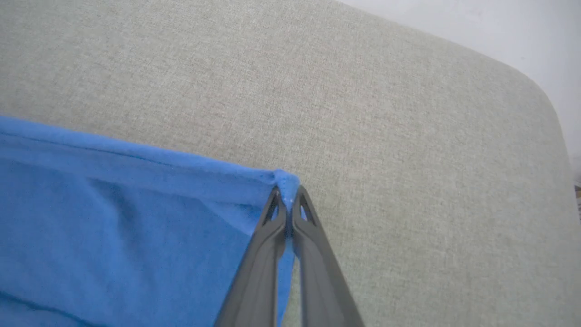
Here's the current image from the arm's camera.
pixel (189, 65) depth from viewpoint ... 0.190 metres
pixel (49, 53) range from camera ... 0.177 metres
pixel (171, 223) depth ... 0.152 metres
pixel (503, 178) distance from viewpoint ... 0.201 metres
